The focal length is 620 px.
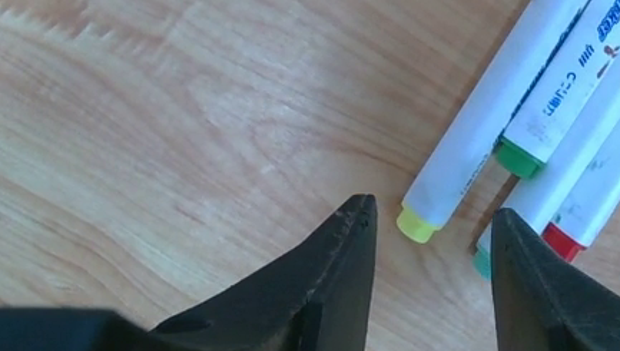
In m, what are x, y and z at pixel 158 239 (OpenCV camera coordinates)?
(-0.040, 0.017, 0.180)

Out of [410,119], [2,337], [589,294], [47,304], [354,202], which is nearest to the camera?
[2,337]

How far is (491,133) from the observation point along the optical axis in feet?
0.50

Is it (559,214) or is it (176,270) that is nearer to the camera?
(559,214)

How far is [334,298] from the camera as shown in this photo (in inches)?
3.54

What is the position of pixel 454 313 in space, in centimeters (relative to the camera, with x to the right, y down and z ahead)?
(4.1, 3.9, 17.4)

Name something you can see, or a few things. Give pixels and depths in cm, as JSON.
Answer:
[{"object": "wooden table", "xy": [75, 6], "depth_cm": 16.8}]

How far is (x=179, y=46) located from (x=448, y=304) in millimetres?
101

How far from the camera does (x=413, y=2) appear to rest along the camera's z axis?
15.6 centimetres

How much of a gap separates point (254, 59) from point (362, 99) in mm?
30

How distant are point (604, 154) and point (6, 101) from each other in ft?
0.51

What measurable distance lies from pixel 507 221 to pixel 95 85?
0.11 metres

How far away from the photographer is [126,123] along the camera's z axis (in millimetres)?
173

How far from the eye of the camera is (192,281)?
0.596 feet

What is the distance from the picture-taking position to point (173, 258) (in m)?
0.18

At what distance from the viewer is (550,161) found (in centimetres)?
15.1

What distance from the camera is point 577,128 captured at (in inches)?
5.82

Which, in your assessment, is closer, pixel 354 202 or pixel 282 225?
pixel 354 202
